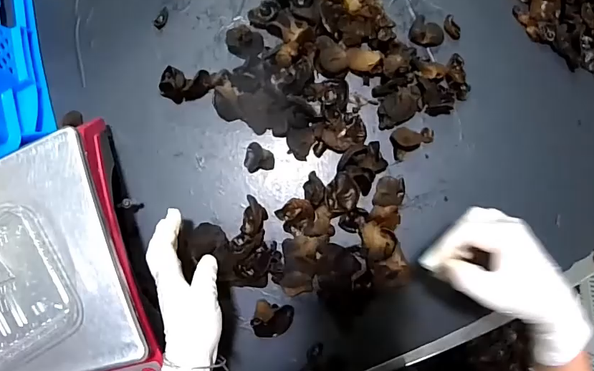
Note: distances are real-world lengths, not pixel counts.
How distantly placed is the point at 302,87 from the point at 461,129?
18.1 centimetres

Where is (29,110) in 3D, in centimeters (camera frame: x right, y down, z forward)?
(-31.0, -8.4, 43.9)

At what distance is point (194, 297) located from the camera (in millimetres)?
349

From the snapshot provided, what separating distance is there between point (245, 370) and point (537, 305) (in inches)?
11.69

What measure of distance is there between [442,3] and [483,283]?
12.99 inches

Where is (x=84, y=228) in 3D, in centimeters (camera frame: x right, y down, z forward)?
(-18.1, 3.9, 34.6)

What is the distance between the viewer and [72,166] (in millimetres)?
351

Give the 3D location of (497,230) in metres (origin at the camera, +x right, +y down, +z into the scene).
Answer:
(0.159, 0.037, 0.322)

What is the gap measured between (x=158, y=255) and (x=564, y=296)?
34.7 cm

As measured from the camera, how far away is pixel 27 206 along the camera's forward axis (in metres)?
0.35

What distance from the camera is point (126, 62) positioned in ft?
1.53

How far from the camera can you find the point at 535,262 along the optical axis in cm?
30.4

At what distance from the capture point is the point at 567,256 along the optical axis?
44.5 cm

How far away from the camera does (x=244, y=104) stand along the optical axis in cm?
44.4

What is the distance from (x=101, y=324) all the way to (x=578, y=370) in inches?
16.15

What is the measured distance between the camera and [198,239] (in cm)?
43.6

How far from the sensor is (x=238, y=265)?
429mm
